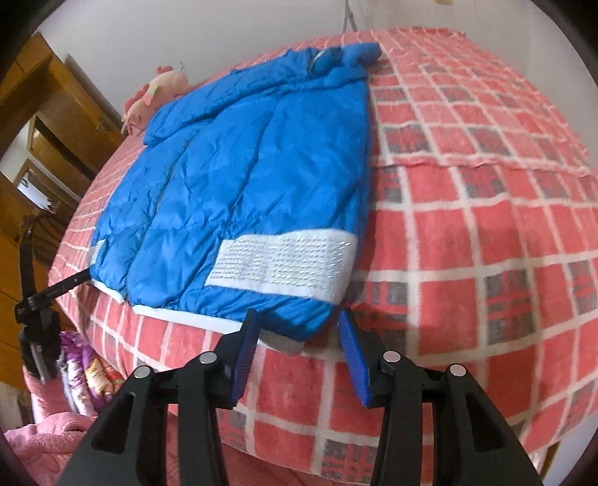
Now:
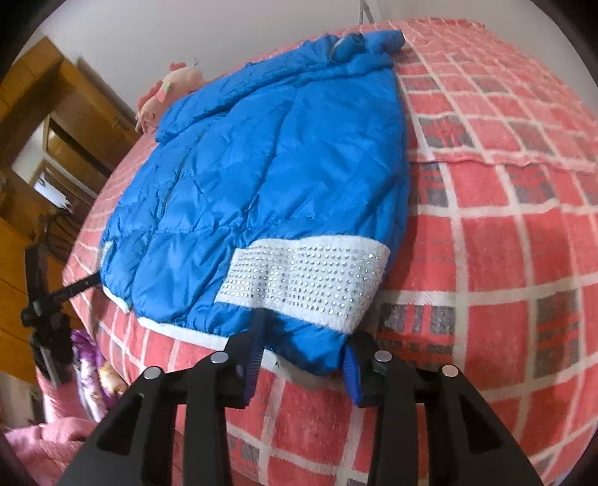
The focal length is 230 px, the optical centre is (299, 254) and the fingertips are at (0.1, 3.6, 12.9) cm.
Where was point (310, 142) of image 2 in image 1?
[287, 150]
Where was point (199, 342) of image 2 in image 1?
[190, 323]
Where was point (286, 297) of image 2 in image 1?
[270, 277]
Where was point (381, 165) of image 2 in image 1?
[346, 172]
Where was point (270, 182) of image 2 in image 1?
[252, 184]
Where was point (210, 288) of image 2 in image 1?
[201, 274]
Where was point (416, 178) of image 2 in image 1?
[377, 180]
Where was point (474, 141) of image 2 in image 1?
[431, 146]
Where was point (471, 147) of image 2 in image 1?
[428, 151]
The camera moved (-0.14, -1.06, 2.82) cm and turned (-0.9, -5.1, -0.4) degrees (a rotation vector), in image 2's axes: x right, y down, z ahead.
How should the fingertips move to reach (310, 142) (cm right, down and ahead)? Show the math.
Same point in image 1: (287, 150)
Lens distortion: small
Without the rotation = (287, 150) rotated by (0.9, 5.1, 0.4) degrees = (308, 146)
Disparity in y = 146 - 142 = 4 px, too small to triangulate
Depth: about 15.2 cm
Right of the camera: about 0.8 cm
Down from the camera: about -8.1 cm
From the fingertips = (right, down, depth) - fingertips = (0.8, -8.1, 15.2) - (0.1, 3.6, 12.9) = (0.7, -11.7, 2.3) cm
Between the fingers? no
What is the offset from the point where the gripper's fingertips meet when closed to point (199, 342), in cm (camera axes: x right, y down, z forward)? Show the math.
Same point in image 1: (190, 323)
Lens distortion: too large to triangulate
Depth: about 13.7 cm
Right of the camera: about -6.8 cm
Down from the camera: about 5.9 cm
From the fingertips = (right, down, depth) - fingertips = (-6.8, 5.9, 13.7) - (0.1, 3.6, 12.9) = (-6.9, 2.3, 0.8) cm
Between the fingers? no
